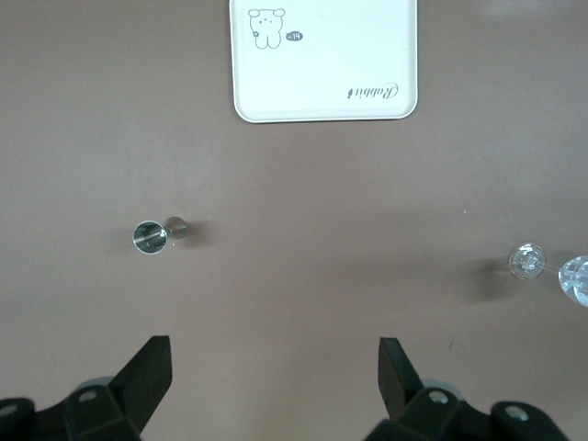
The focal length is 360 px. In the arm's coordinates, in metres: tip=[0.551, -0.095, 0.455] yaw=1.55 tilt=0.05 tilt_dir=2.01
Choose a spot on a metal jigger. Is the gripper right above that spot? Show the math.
Metal jigger: pixel (152, 234)
Spot straight below the gripper: (280, 242)
Error right in the image ≈ -0.187 m
Error up in the image ≈ 0.028 m
Image right, in the arm's axes = (cos(yaw), sin(yaw)) = (cos(1.55), sin(1.55)) = (0.021, 1.000)
Image up, in the arm's axes = (-sin(yaw), cos(yaw)) = (-1.000, 0.021)
Move = error right · image right + error up · image up = -0.187 · (0.021, 1.000) + 0.028 · (-1.000, 0.021) = (-0.032, -0.186) m
Target = tip + move = (0.551, -0.095) + (-0.032, -0.186) = (0.519, -0.281) m
Length of the move = √((-0.032)² + (-0.186)²) = 0.189 m
Lined up (within 0.02 m)? 0.189 ≥ 0.02, so no
